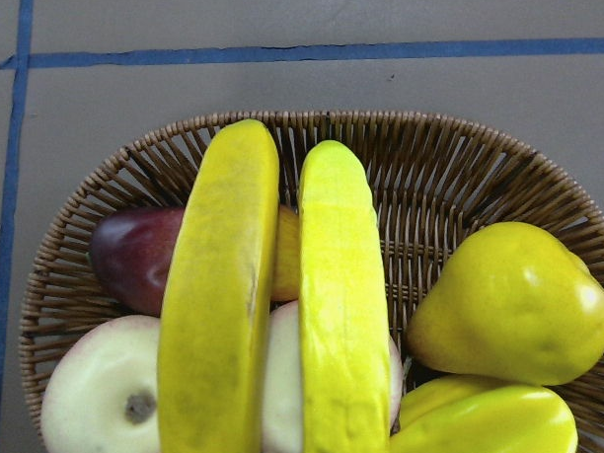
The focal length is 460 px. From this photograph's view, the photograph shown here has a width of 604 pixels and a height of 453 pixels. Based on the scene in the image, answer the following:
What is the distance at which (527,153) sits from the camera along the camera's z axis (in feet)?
0.74

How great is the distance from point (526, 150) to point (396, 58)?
102mm

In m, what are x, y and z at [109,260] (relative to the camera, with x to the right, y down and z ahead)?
(-0.096, 0.017, 0.228)

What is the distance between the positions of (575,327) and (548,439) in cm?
5.2

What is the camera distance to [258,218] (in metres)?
0.18

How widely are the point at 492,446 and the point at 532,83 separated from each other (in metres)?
0.21

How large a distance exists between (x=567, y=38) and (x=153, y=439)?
0.31 meters

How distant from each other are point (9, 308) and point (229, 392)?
20.1cm

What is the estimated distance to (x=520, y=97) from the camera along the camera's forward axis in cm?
27.4

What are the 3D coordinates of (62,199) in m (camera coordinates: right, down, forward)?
(-0.152, -0.017, 0.291)

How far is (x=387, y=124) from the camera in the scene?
0.768ft

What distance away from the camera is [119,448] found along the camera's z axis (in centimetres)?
18.8

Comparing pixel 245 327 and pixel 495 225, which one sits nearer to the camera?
pixel 245 327

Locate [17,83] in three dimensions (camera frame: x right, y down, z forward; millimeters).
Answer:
(-187, -94, 302)

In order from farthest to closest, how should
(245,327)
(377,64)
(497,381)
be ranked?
1. (377,64)
2. (497,381)
3. (245,327)

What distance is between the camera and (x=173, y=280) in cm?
17.7

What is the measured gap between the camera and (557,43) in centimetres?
27.6

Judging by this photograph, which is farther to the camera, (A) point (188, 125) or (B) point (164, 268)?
(A) point (188, 125)

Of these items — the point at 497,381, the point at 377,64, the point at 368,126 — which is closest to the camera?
the point at 497,381

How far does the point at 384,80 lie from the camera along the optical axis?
0.28 m

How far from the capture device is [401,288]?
0.26 meters

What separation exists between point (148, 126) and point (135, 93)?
24 mm

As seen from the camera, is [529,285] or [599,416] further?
[599,416]
